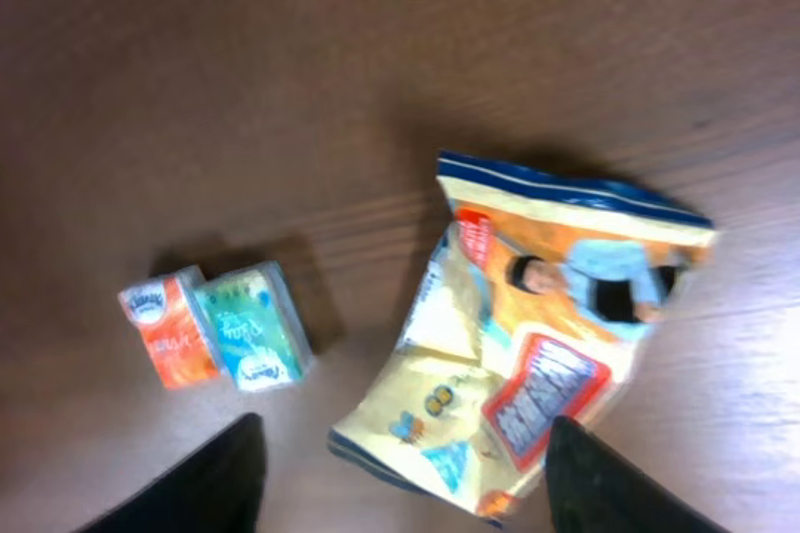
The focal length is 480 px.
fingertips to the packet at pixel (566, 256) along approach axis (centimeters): 11.8
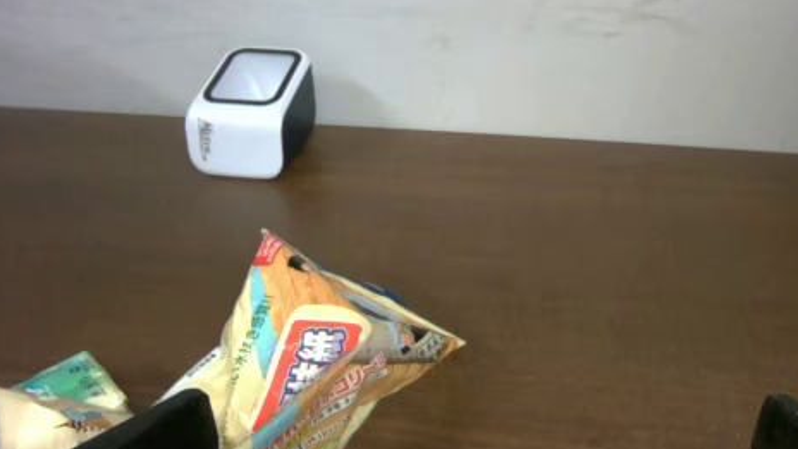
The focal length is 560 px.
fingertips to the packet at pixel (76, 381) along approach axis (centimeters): 13.9
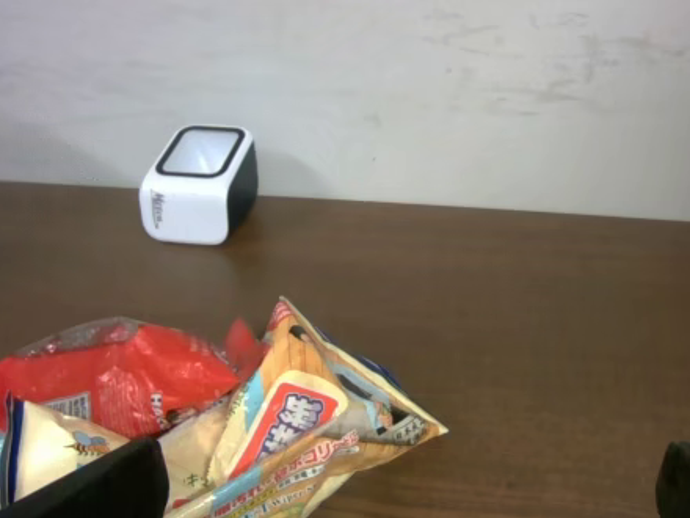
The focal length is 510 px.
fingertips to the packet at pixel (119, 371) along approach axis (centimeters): 15.0
